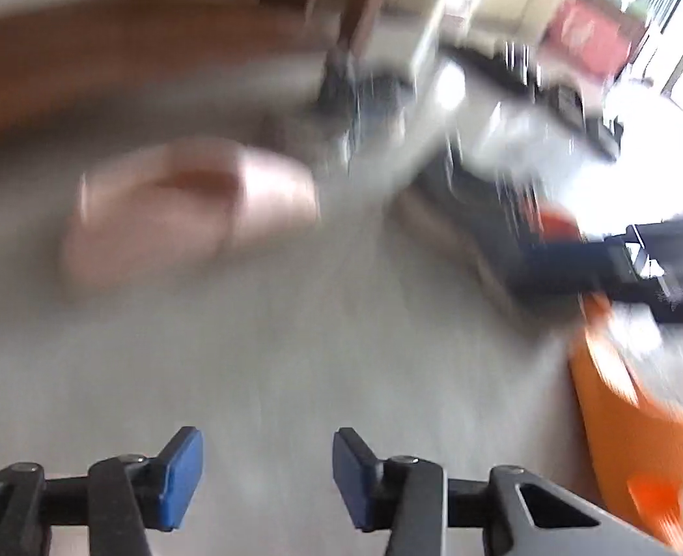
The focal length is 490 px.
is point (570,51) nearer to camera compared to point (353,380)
no
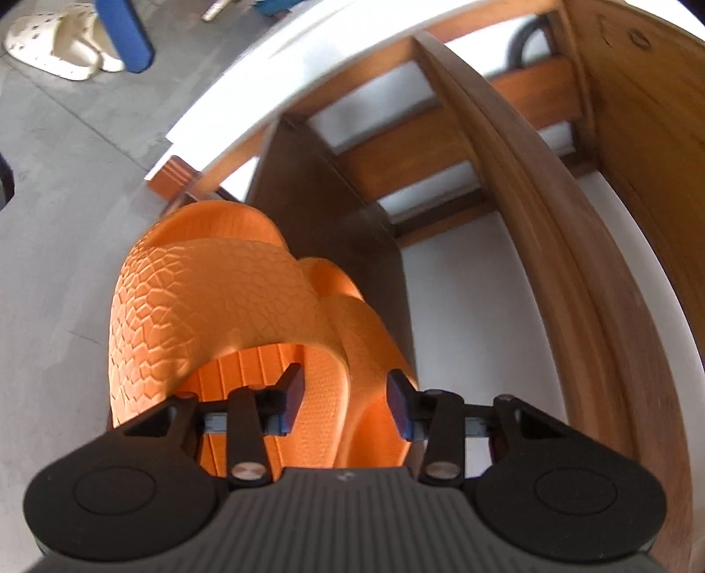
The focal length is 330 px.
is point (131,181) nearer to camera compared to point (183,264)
no
